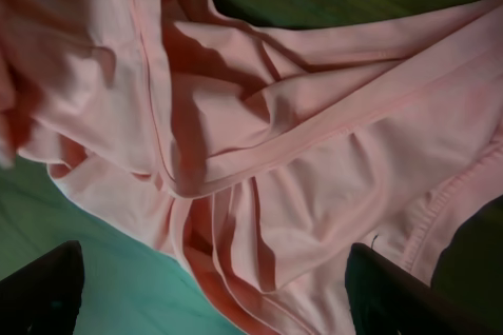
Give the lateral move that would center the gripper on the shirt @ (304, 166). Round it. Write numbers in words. right six centimetres
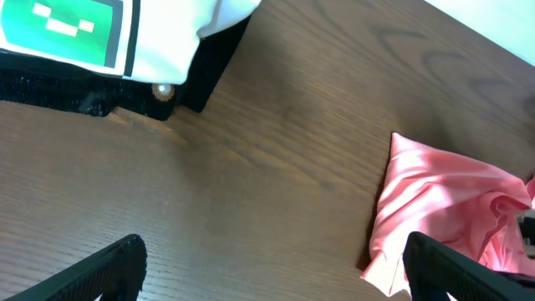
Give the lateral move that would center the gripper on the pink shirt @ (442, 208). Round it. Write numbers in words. right twenty-four centimetres
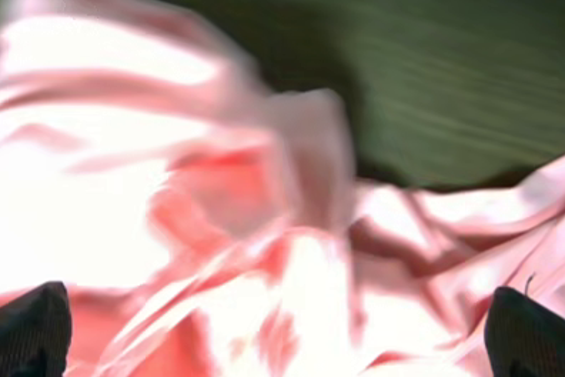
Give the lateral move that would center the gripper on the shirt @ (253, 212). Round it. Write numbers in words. left one centimetre
